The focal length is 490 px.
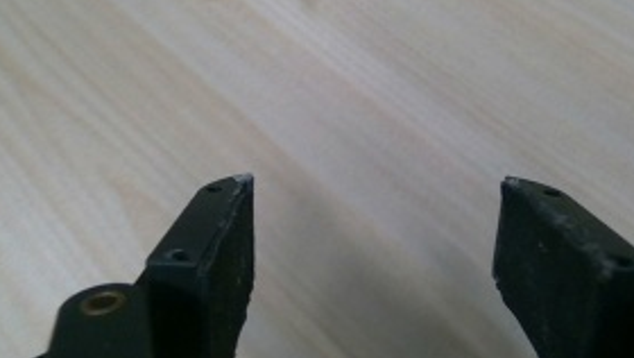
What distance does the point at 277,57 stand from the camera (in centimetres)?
14.8

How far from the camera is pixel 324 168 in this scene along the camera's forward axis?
0.444 ft

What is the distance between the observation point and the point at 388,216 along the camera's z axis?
12.9 centimetres

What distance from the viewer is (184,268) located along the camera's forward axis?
0.221 feet

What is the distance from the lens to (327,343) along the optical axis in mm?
122

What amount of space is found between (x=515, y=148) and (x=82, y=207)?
0.397 feet

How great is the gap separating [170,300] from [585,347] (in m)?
0.06

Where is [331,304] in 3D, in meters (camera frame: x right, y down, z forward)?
(0.004, 0.032, 0.124)

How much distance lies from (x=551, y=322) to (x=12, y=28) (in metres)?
0.18

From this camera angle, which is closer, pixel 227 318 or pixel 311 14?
pixel 227 318

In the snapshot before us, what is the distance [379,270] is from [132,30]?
0.351 ft

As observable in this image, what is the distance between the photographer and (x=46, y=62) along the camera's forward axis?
0.16m

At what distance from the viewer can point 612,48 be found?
0.14 meters

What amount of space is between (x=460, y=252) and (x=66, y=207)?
0.358 ft

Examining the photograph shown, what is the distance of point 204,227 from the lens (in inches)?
3.09

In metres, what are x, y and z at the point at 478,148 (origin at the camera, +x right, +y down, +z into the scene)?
(0.044, -0.008, 0.132)

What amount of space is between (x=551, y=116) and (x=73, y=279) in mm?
137

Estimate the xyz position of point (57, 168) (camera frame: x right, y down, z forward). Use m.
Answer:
(-0.076, -0.003, 0.144)

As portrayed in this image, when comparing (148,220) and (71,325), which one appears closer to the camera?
(71,325)

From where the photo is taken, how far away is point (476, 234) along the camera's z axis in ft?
0.41
